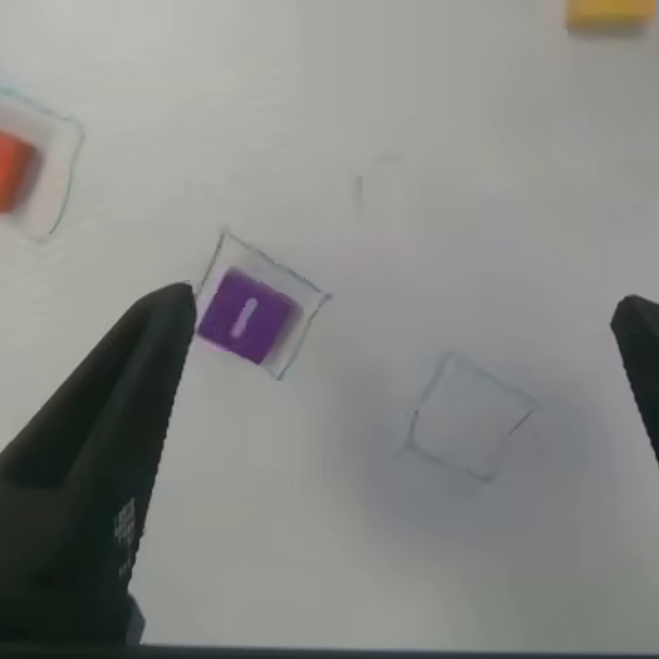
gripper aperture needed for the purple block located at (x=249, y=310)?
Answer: about 3 cm
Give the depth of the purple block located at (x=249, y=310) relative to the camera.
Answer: about 24 cm
